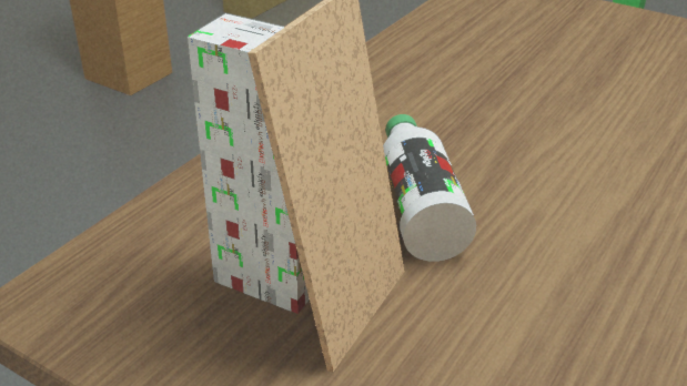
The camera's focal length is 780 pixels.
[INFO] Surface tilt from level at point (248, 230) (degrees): 90 deg
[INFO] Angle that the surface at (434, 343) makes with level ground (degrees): 0 deg
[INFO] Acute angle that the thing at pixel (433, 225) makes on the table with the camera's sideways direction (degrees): 82 deg
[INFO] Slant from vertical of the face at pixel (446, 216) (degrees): 0 deg
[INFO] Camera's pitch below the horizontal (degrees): 35 deg
